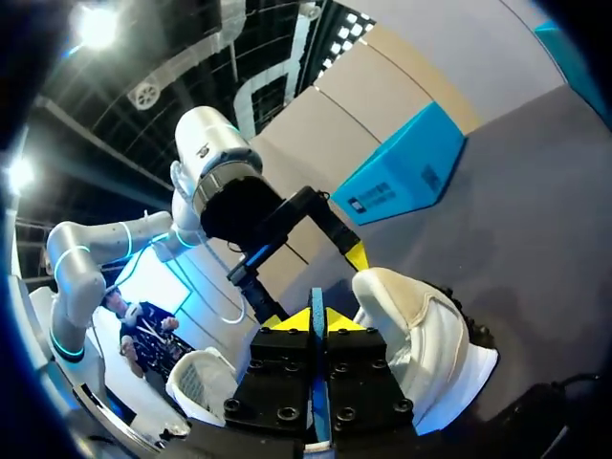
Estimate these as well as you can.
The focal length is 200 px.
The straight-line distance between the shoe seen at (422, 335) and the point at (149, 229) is 678 millimetres.
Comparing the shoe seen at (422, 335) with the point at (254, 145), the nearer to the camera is the shoe seen at (422, 335).
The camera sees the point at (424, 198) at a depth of 357 millimetres.
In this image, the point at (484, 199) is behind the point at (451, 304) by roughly 128 millimetres.
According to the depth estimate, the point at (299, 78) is 4640 millimetres from the camera.
